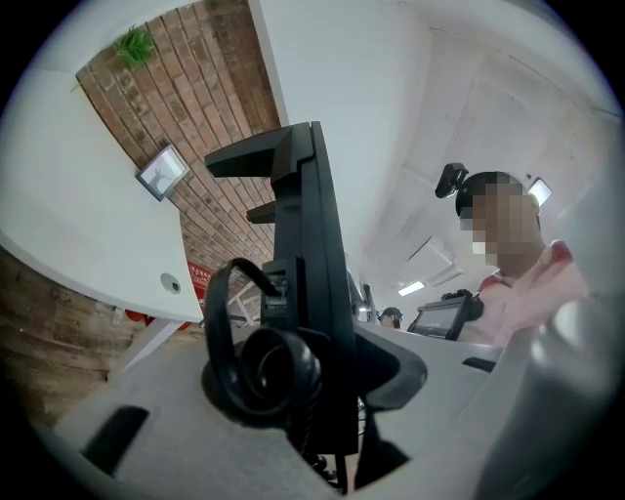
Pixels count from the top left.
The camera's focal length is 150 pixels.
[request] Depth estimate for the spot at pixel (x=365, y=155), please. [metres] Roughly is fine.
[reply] About 1.08 metres from the camera.
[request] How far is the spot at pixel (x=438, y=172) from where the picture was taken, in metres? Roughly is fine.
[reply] It's roughly 1.36 metres from the lens.
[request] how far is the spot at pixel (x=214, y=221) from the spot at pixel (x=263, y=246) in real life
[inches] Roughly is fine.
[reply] I'd say 20 inches.
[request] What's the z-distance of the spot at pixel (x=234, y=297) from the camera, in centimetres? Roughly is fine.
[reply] About 119 centimetres.
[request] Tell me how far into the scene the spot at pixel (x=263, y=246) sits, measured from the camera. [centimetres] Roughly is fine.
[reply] I'd say 124 centimetres.
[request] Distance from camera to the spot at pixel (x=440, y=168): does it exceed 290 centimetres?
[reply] no
